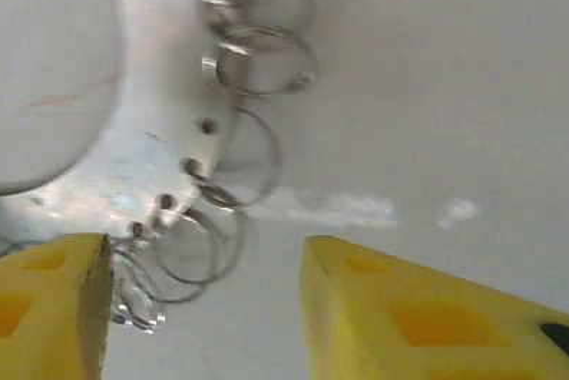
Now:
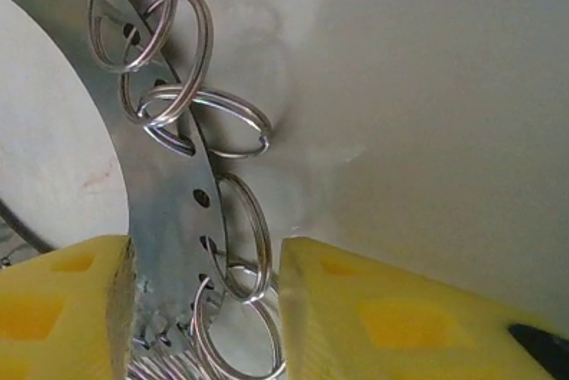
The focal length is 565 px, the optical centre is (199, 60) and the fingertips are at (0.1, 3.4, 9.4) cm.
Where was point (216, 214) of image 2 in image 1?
[221, 141]
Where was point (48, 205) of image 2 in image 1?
out of view
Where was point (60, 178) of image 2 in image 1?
out of view
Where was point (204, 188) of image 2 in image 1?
[216, 119]
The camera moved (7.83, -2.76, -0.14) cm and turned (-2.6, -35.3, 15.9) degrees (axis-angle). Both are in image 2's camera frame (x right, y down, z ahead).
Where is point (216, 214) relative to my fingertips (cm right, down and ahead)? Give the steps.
Match in image 1: (221, 141)
Lens distortion: small
Without the rotation = (221, 141) rotated by (2.6, 35.3, -15.9) degrees = (653, 63)
Shift in x = 653 - 216 = 437 px
Pixels from centre = 653 - 199 = 454 px
Depth = (focal length × move right - pixels from centre × move ahead) / shift = (565 × 7.83 - 454 × (-0.14)) / 437 = (4423.95 - (-63.56)) / 437 = 4487.51 / 437 = 10.3 cm
Right of the camera = (x - centre x) × depth / focal length = (216 - 199) × 10.3 / 565 = 0.3 cm
Down from the camera = (y - centre y) × depth / focal length = (214 - 60) × 10.3 / 565 = 2.8 cm
Offset = (right, down, depth) - fingertips = (0.3, 2.8, 10.3) - (0.1, 3.4, 9.4) = (0.2, -0.6, 0.9) cm
Between the fingers? maybe
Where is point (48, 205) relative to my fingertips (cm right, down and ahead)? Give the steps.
Match in image 1: out of view, so can't triangulate
Estimated depth ≈ 15.8 cm
Right of the camera = (x - centre x) × depth / focal length = (48 - 199) × 15.8 / 565 = -4.2 cm
Down from the camera = (y - centre y) × depth / focal length = (205 - 60) × 15.8 / 565 = 4.1 cm
Offset = (right, down, depth) - fingertips = (-4.2, 4.1, 15.8) - (0.1, 3.4, 9.4) = (-4.3, 0.7, 6.4) cm
Between the fingers? no
